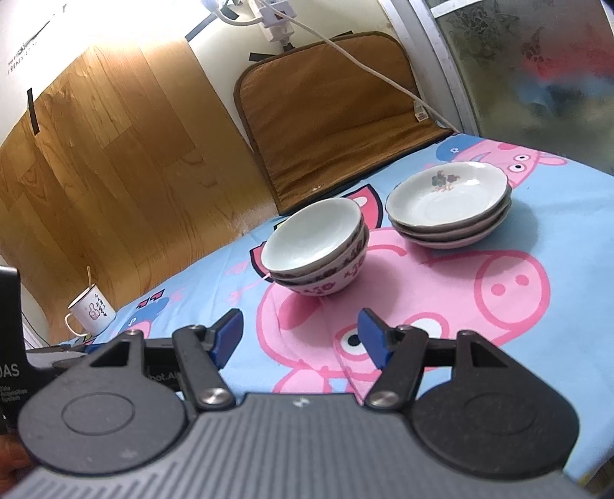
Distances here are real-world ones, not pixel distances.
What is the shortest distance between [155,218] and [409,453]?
625 mm

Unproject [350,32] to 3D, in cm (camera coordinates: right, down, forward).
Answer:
(10.7, -44.9, 47.3)

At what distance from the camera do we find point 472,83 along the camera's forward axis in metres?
0.444

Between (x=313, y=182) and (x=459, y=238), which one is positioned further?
(x=313, y=182)

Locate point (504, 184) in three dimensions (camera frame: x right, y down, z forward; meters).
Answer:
(0.165, -0.051, 0.184)

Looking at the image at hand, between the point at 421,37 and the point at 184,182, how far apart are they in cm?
59.6

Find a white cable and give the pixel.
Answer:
(383,77)

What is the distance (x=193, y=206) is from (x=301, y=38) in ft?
1.362

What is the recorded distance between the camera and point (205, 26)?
41.9 centimetres

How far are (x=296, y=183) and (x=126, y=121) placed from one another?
1.236 ft

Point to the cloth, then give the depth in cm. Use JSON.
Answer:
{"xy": [517, 345], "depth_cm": 12.3}

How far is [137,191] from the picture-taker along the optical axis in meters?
0.531

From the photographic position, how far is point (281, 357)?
212mm

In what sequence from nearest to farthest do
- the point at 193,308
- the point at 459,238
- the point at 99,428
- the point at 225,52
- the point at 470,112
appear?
the point at 99,428
the point at 459,238
the point at 193,308
the point at 225,52
the point at 470,112

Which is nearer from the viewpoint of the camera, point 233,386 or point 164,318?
point 233,386

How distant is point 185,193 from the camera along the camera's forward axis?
55.5cm

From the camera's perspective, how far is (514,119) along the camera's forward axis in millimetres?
398

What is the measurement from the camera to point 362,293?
0.229 metres

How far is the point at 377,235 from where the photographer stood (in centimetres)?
28.9
